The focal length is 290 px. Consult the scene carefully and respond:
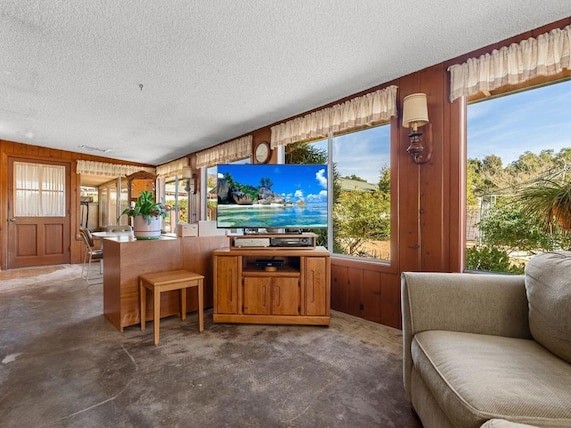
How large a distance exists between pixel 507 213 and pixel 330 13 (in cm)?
190

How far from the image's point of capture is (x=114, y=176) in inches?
241

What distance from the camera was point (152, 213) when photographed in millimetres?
2736

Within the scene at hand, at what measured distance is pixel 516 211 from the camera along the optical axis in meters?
2.22

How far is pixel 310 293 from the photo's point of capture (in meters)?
2.62

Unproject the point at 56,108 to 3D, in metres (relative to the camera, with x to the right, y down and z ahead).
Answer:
(-2.72, -1.25, 3.33)

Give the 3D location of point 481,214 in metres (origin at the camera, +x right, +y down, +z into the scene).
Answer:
(1.54, 0.00, 2.37)

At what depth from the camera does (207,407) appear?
1.49 meters

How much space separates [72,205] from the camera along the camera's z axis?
5.49 metres

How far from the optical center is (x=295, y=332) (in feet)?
8.13

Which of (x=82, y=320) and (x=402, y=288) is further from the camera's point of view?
(x=82, y=320)

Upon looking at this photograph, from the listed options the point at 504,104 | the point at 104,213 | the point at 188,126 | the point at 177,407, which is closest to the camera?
the point at 177,407

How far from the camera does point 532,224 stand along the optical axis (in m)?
2.13

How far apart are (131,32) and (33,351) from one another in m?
2.36

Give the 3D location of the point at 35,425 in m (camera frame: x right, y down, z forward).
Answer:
(-1.17, 0.99, 1.31)

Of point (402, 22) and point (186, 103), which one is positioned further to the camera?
point (186, 103)

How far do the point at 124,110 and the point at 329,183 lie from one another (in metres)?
2.56

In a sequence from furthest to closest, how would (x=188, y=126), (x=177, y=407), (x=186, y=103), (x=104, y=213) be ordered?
(x=104, y=213), (x=188, y=126), (x=186, y=103), (x=177, y=407)

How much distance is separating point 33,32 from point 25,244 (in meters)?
4.64

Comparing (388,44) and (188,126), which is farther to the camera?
(188,126)

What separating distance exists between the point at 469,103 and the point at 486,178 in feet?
2.03

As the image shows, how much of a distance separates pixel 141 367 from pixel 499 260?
105 inches

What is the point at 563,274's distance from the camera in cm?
130
